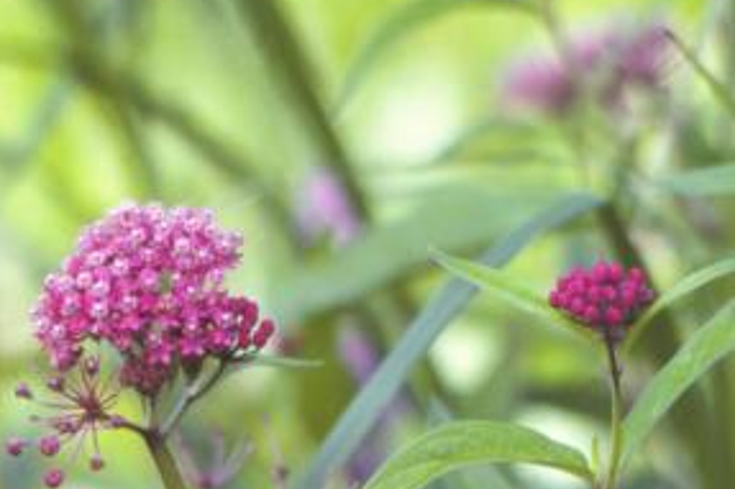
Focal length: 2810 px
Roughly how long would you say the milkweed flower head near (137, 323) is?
2.5 inches

